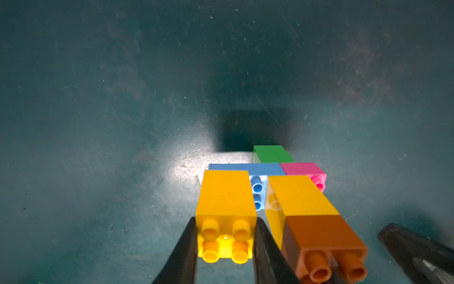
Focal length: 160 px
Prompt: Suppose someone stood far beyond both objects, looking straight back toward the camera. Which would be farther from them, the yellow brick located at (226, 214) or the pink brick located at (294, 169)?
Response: the yellow brick

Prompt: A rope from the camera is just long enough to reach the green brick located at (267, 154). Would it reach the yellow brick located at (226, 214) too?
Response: yes

